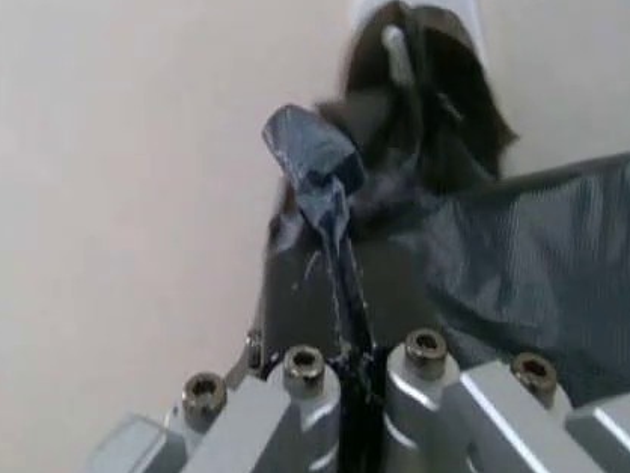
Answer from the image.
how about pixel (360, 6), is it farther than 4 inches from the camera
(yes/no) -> Yes.
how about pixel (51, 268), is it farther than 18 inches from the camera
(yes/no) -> No.
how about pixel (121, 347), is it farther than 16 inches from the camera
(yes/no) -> No.
